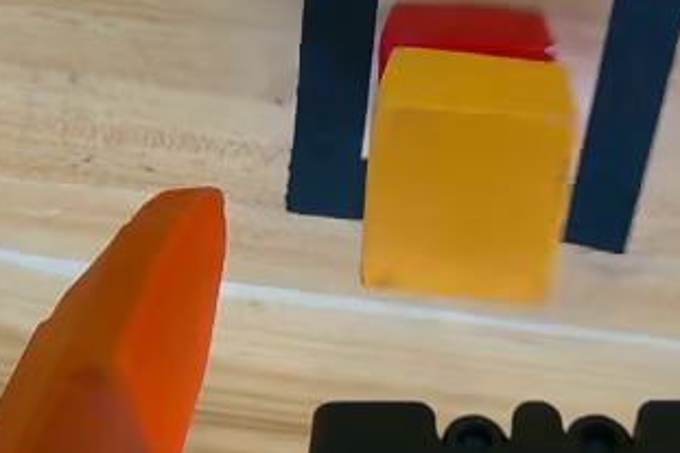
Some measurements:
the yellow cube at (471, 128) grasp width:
0.038m.
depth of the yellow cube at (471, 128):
0.157m.
